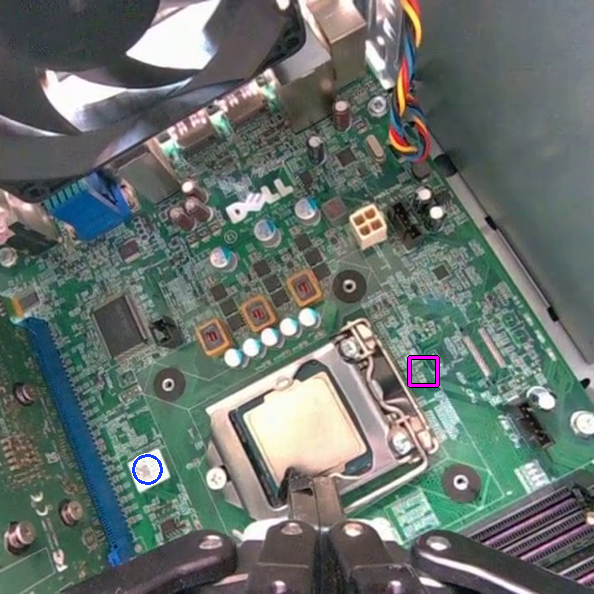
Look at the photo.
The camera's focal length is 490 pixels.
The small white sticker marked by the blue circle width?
1.3 centimeters
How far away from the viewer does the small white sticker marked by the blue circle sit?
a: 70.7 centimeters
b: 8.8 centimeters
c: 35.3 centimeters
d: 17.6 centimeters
d
